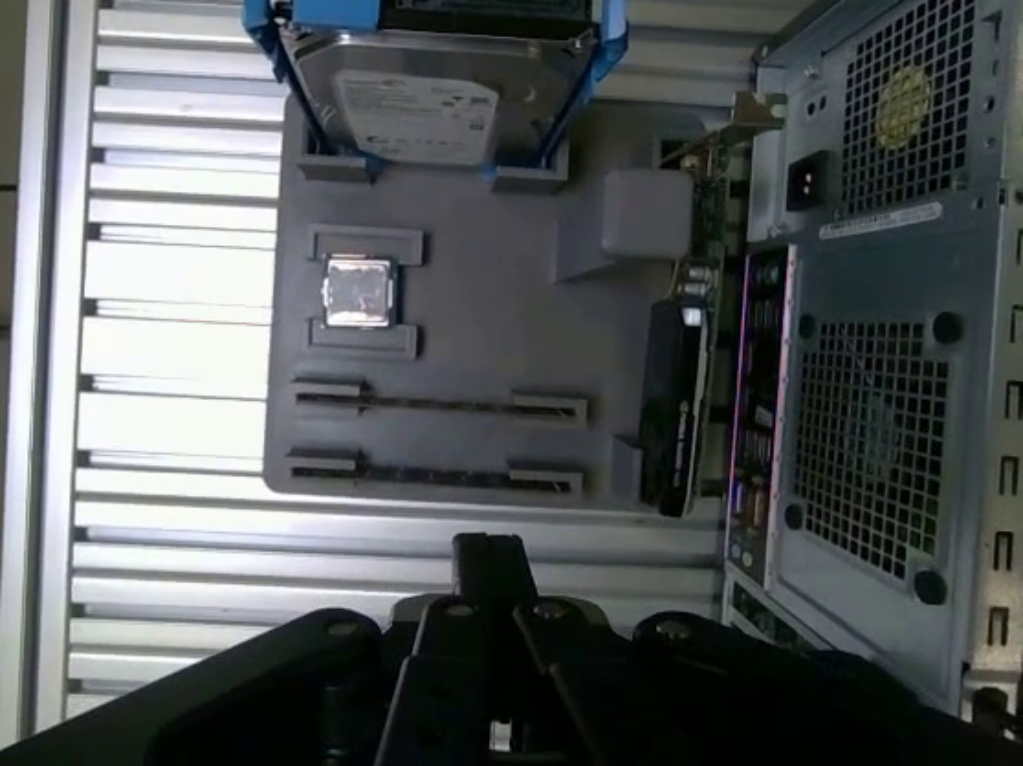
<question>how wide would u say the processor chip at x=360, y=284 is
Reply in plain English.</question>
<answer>I'd put it at 3 centimeters.</answer>
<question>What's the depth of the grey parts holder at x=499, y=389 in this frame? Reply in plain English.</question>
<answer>Somewhere near 37 centimeters.</answer>
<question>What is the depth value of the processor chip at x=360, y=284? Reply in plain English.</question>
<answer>36 centimeters.</answer>
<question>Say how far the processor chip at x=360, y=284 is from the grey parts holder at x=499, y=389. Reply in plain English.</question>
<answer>9 centimeters</answer>
